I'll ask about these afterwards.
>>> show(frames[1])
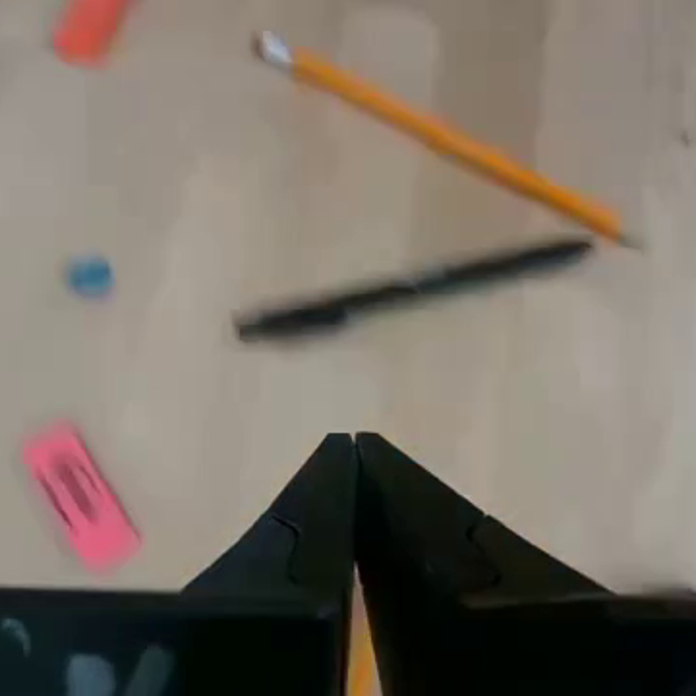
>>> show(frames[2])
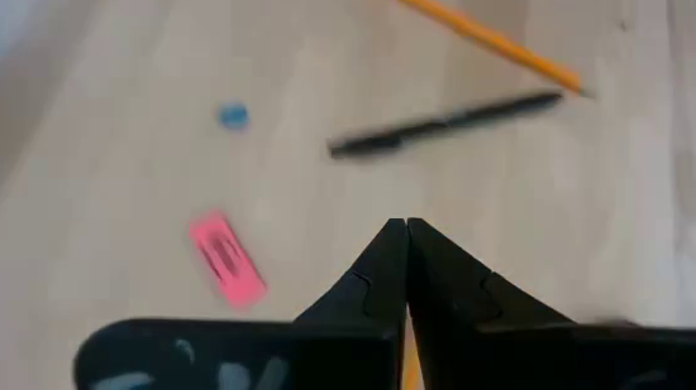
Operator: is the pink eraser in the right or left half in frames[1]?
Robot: Left.
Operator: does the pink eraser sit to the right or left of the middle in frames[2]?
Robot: Left.
